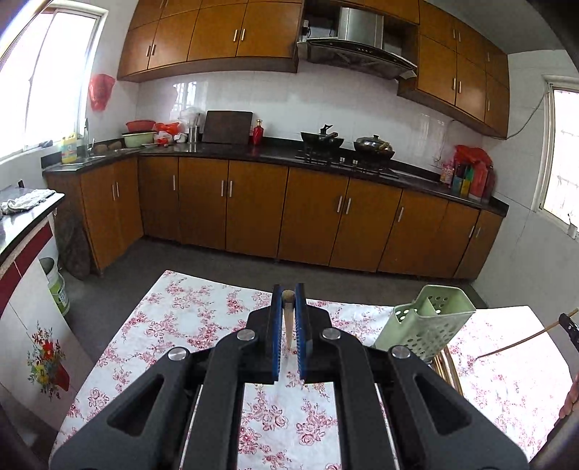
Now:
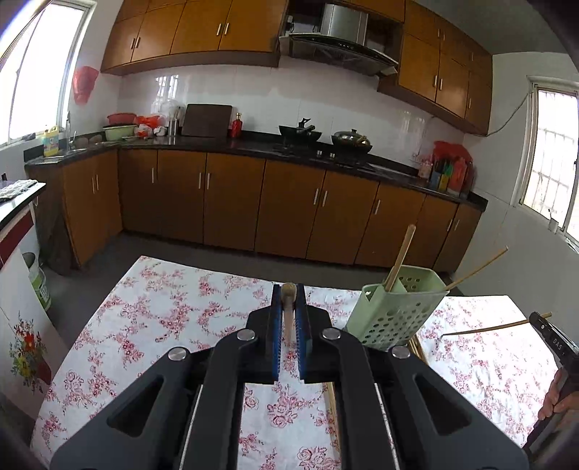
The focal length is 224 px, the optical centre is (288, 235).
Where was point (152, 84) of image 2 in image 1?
[170, 90]
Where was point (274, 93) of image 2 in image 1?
[294, 99]
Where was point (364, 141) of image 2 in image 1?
[386, 147]
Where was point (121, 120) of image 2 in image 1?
[140, 127]
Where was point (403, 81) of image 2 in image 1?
[422, 84]
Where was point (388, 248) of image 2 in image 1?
[410, 256]
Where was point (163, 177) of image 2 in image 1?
[185, 184]
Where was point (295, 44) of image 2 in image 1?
[313, 49]
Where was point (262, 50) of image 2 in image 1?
[280, 56]
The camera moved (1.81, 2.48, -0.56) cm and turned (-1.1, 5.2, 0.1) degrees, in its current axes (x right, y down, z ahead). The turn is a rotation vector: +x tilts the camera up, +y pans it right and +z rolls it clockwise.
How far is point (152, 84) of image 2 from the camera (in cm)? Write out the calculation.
Match in image 1: (170, 90)
Lens distortion: too large to triangulate
Estimated depth ≈ 147.2 cm
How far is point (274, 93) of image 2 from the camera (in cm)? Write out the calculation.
Match in image 1: (294, 99)
Lens distortion: too large to triangulate
Estimated depth ≈ 159.7 cm
